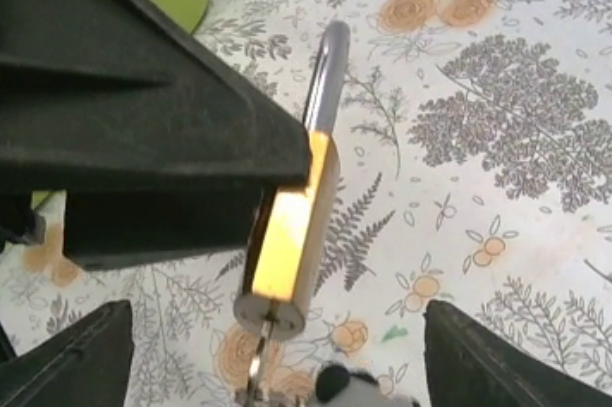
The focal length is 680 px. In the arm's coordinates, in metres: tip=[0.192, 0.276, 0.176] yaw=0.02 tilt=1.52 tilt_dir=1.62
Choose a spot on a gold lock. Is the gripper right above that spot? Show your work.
Gold lock: pixel (272, 301)
Going straight down, the gripper lands at: (276, 317)
Gap right in the picture: about 0.004 m
Gap up in the picture: about -0.001 m
Picture right, in the arm's axes = (cos(yaw), sin(yaw)) = (cos(0.02), sin(0.02)) = (1.000, 0.020)
Picture up, in the arm's axes = (-sin(yaw), cos(yaw)) = (-0.020, 1.000)
Move = gap right * picture right + gap up * picture up = 0.004 * (1.000, 0.020) + (-0.001) * (-0.020, 1.000) = (0.004, -0.001) m
Goal = tip + move = (0.192, 0.276) + (0.004, -0.001) = (0.196, 0.275) m
Distance to move = sqrt(0.004^2 + (-0.001)^2) = 0.004 m
Lined up (within 0.02 m)? 0.004 < 0.02, so yes
